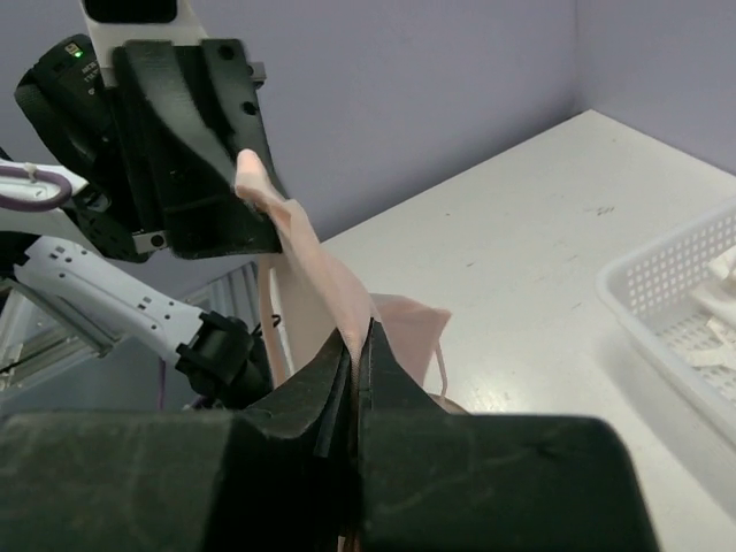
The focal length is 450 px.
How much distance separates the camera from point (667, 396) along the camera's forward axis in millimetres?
469

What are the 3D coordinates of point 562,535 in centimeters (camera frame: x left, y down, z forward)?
(-1.2, 1.7, 2.9)

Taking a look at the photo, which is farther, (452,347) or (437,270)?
(437,270)

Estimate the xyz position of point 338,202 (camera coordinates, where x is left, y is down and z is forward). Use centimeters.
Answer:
(7.2, -13.2, 84.6)

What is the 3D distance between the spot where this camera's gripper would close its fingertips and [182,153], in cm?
11.0

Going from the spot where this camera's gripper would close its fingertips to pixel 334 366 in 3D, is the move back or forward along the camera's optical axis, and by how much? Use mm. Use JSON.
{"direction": "back", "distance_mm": 47}

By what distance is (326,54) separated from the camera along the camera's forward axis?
0.69 m

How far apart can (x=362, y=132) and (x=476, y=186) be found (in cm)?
22.2

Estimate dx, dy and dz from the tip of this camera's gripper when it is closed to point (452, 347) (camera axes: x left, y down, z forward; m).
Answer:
(-0.104, 0.079, 0.444)

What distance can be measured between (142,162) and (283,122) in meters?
0.54

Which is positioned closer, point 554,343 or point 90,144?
point 90,144

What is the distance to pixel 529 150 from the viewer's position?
2.734ft

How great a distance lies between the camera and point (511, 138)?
89.6 cm

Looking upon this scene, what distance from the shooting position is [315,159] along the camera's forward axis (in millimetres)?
781

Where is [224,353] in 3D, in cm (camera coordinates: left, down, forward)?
(18.0, 9.4, 53.3)

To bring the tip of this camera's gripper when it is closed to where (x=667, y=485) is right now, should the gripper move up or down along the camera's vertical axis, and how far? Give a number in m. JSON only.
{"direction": "down", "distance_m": 0.179}

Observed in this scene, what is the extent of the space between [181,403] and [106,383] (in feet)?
0.57

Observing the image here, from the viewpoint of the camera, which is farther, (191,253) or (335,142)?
(335,142)

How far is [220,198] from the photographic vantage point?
0.18 m

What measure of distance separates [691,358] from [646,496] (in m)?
0.16

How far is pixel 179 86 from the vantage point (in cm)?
20.2

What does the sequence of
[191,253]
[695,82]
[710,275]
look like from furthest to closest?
[695,82] > [710,275] > [191,253]

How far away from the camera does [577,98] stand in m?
0.89

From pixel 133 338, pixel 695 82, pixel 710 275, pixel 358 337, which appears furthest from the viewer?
pixel 133 338

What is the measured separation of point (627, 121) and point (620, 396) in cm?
53.4

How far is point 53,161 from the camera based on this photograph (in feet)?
2.09

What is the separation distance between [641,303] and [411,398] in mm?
510
